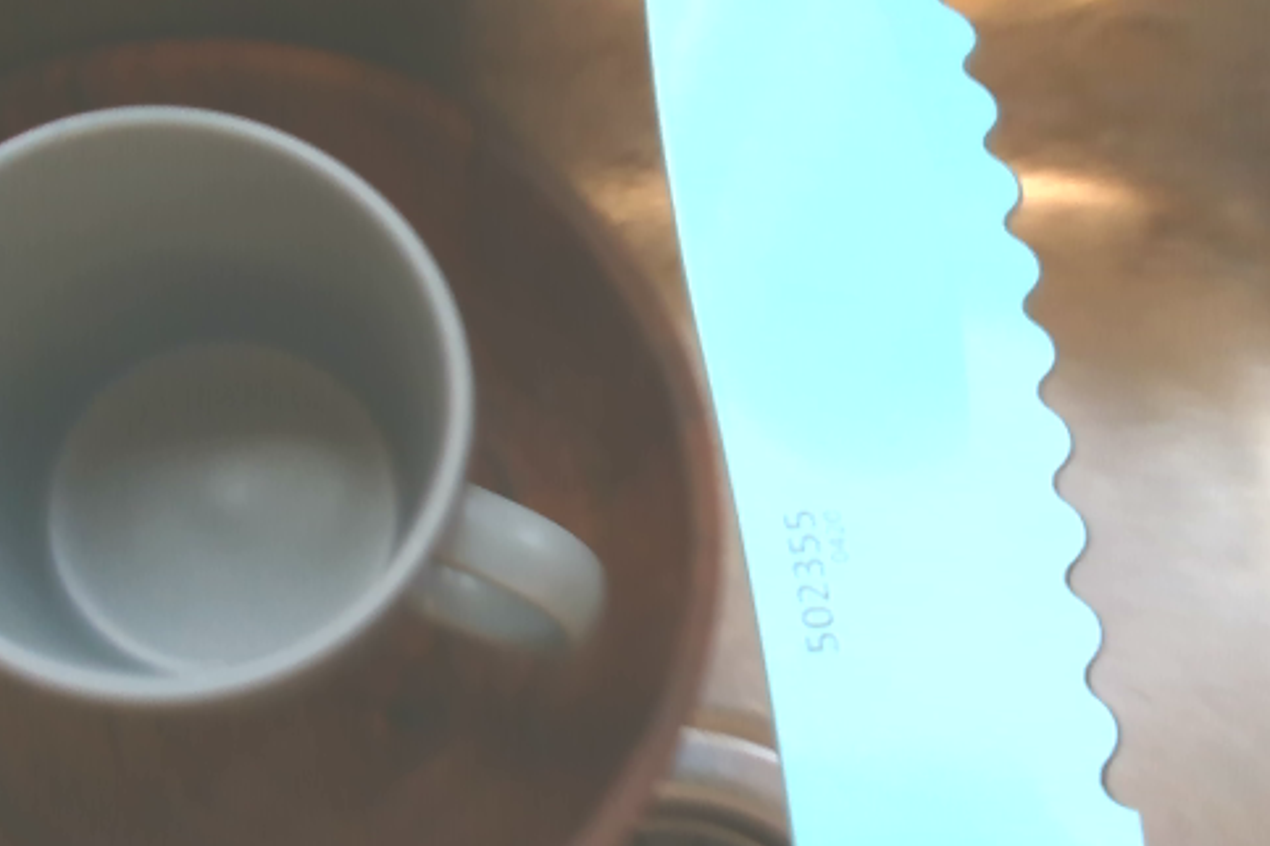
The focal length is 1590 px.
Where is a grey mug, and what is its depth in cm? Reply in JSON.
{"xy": [164, 405], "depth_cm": 30.9}
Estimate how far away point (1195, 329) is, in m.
0.342
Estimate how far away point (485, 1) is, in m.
0.306
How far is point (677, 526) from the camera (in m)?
0.287
